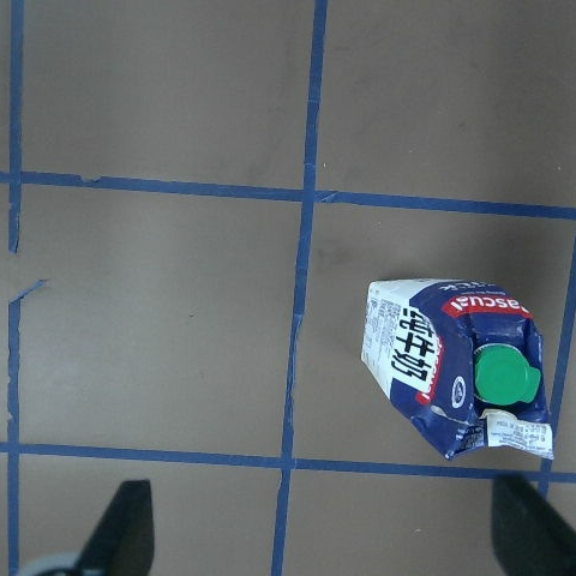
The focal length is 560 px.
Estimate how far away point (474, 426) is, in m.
0.303
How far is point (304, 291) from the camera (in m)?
0.481
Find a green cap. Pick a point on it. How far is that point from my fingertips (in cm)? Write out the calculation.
Where the fingertips would meet: pixel (318, 489), depth: about 16.0 cm
Green cap: pixel (508, 381), depth: about 29.7 cm
Ahead = object depth - fingertip depth = 29.7 - 16.0 = 13.7 cm
Right of the fingertips: about 11.1 cm
Down from the fingertips: about -0.8 cm
Distance = sqrt(ahead^2 + right^2 + down^2) = sqrt(13.7^2 + 11.1^2 + (-0.8)^2) = 17.7 cm
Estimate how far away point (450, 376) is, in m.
0.321
